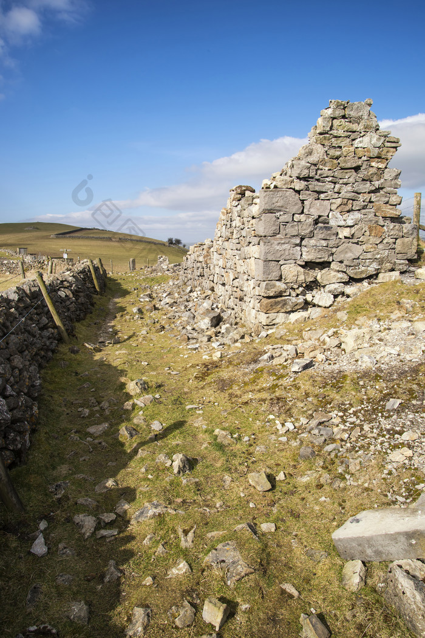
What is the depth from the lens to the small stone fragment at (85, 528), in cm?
414.1
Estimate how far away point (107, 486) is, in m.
4.836
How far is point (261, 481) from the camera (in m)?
4.547
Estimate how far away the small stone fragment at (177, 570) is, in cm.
351.6
